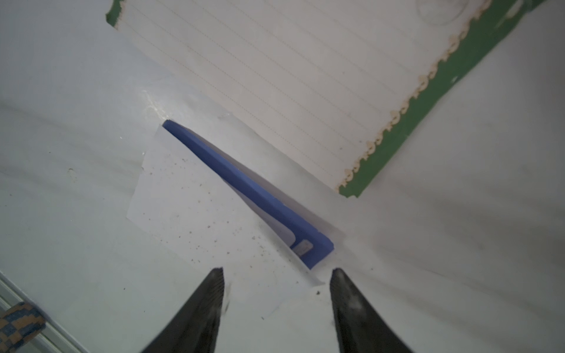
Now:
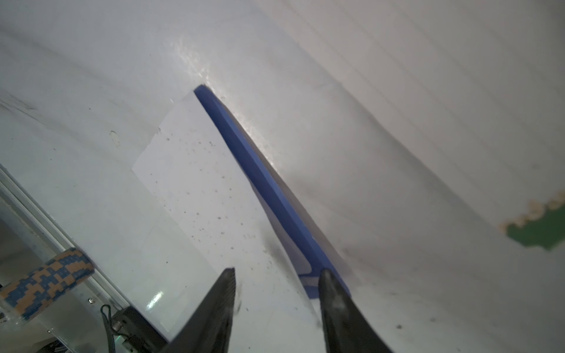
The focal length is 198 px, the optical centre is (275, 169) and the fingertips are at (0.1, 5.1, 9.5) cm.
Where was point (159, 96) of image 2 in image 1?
[111, 135]
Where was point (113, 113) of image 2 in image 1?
[71, 153]
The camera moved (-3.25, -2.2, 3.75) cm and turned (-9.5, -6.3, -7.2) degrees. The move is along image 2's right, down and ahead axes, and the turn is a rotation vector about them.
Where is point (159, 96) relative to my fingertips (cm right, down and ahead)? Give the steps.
Match in image 1: (111, 135)
Lens distortion: small
With the camera's turn undone = (111, 135) rotated by (9.5, 6.3, 7.2) degrees = (145, 85)
Shift in x = 145 - 159 = -14 px
Pixels from centre = 145 - 275 = -130 px
Depth = (focal length * move right - pixels from centre * move ahead) / shift = (198 * (-3.25) - (-130) * 3.75) / (-14) = (-643.5 - (-487.5)) / (-14) = -156 / (-14) = 11.1 cm
Right of the camera: about -6.6 cm
Down from the camera: about -3.8 cm
Offset = (right, down, depth) - fingertips = (-6.6, -3.8, 11.1) - (0.1, 5.1, 9.5) = (-6.7, -8.9, 1.6) cm
If I closed now, would that point be between the fingertips? no
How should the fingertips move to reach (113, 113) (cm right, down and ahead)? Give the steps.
Match in image 1: (71, 153)
Lens distortion: small, but non-square pixels can throw off triangulation
Depth: about 12.1 cm
Right of the camera: about -10.0 cm
Down from the camera: about -3.2 cm
Offset = (right, down, depth) - fingertips = (-10.0, -3.2, 12.1) - (0.1, 5.1, 9.5) = (-10.1, -8.3, 2.6) cm
If I closed now, would that point be between the fingertips? no
